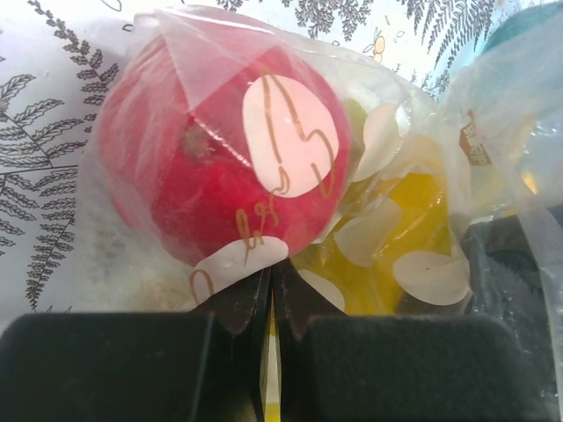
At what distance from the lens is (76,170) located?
0.393 ft

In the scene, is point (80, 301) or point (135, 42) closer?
point (135, 42)

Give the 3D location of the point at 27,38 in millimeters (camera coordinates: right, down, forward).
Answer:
(-72, -51, 99)

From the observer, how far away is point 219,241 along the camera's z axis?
87mm

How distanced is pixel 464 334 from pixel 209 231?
0.206ft

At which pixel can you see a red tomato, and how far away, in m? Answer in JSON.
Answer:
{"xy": [198, 176], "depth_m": 0.079}

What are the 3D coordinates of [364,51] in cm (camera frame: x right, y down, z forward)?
(5.2, -9.4, 19.7)

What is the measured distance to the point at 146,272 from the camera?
0.15m

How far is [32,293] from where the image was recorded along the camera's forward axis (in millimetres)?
124

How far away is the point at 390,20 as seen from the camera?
20.4 cm

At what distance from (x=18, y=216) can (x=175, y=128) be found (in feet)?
0.25

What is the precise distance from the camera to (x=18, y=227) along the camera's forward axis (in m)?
0.11

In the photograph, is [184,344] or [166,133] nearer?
[184,344]

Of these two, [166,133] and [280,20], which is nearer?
[166,133]

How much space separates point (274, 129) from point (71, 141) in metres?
0.07

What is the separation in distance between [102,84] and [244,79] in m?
0.06

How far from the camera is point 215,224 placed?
0.276 ft

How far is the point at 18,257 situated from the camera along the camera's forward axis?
0.12m
